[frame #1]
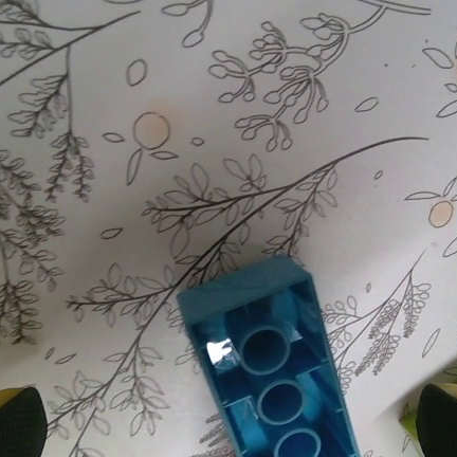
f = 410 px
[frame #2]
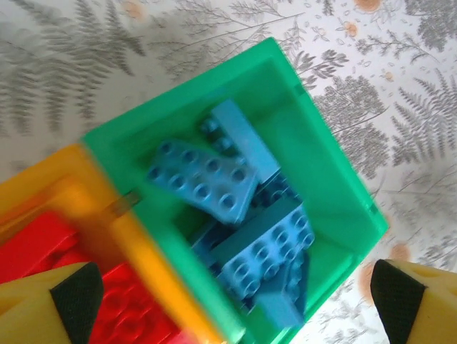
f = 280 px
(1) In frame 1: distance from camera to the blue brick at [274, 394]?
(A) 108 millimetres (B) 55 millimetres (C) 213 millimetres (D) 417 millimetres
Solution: (A) 108 millimetres
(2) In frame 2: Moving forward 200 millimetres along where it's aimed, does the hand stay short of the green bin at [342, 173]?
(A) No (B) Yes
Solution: (A) No
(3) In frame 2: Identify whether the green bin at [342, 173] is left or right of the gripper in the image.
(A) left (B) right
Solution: (B) right
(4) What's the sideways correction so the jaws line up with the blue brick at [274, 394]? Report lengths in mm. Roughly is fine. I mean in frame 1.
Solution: right 12 millimetres
